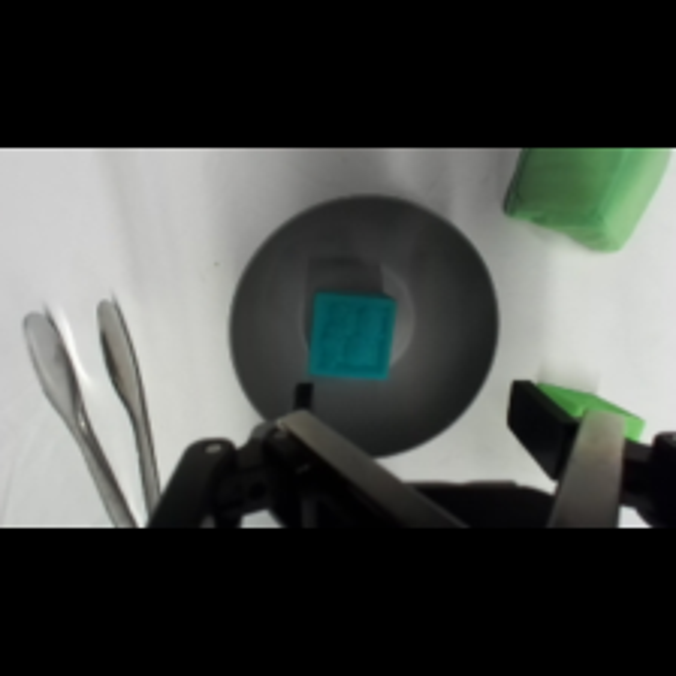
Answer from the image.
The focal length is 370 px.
### How far is it from the grey bowl at x=445, y=288 over to the blue cube at x=351, y=336?
Best guess: 8.5 cm.

### I need to know which of pixel x=79, y=405 and the blue cube at x=351, y=336 is farther from the camera.
That's pixel x=79, y=405.

### Can you tell how far the green cube at x=589, y=194 is from the camera?
Looks like 24.3 cm.

